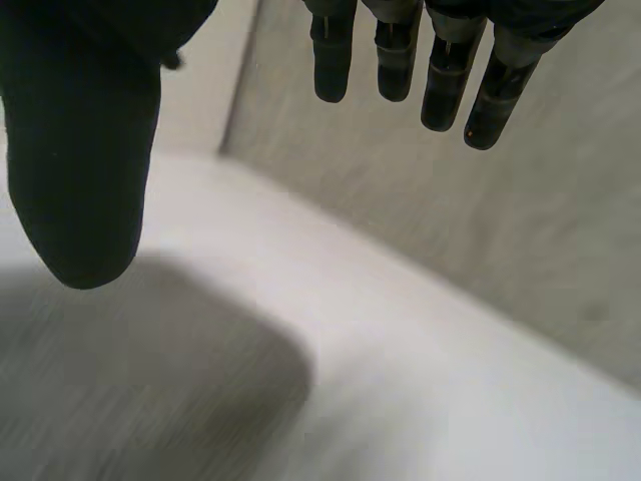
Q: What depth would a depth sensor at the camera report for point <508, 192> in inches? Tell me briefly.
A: Estimated at 22.6 in.
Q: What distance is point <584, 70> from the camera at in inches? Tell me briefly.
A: Close to 19.9 in.
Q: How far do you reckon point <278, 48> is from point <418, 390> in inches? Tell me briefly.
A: Close to 27.8 in.
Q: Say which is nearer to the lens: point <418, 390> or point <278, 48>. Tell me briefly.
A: Going with point <418, 390>.
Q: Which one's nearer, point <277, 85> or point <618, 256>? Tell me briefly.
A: It looks like point <618, 256> is nearer.
